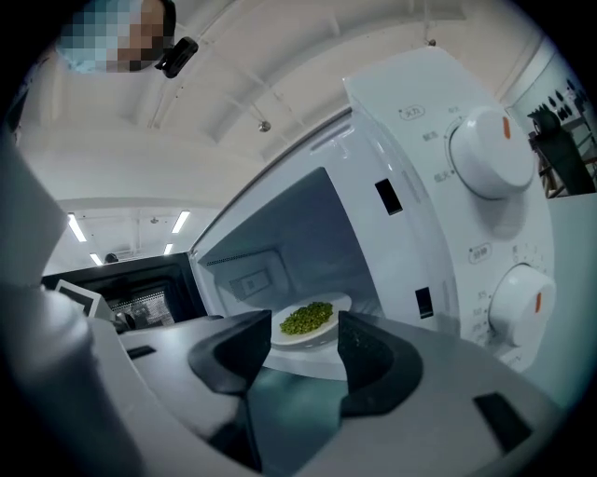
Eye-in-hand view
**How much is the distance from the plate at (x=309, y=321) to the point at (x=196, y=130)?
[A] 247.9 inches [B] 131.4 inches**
B

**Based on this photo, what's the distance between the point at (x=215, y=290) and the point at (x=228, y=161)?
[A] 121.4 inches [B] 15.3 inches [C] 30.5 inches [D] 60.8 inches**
A

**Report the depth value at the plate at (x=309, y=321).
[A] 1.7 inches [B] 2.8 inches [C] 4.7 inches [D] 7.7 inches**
D

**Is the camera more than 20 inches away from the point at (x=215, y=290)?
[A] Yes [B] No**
B

